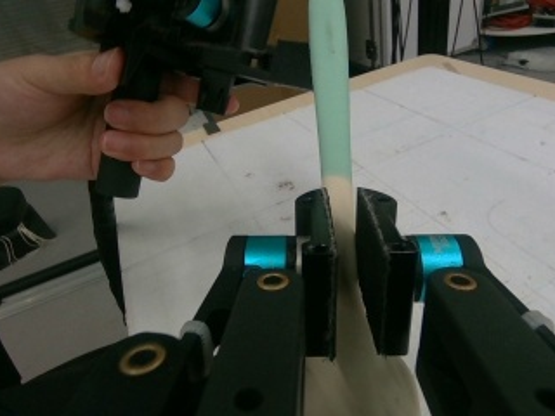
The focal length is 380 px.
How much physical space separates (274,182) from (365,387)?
31.1cm

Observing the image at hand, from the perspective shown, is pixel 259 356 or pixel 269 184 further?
pixel 269 184

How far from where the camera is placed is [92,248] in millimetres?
1421

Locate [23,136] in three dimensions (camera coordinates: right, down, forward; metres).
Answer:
(-0.161, -0.046, 0.250)

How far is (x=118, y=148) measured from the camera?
240 millimetres

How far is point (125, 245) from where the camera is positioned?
358 millimetres

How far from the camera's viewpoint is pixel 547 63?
6.802 feet

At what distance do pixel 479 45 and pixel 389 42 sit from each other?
81.3 centimetres

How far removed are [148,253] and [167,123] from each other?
0.141 metres

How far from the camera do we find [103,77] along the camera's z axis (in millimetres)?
212

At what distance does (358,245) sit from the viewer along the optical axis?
0.330 ft

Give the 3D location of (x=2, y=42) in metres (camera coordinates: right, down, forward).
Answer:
(-1.416, -0.857, 2.038)

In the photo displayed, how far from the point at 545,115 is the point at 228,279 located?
463mm

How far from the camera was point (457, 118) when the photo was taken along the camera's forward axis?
433 millimetres

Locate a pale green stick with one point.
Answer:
[333,104]

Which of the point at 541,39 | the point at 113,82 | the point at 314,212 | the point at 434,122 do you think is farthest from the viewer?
the point at 541,39

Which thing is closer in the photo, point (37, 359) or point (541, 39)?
point (37, 359)

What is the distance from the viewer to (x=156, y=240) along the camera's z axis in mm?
355
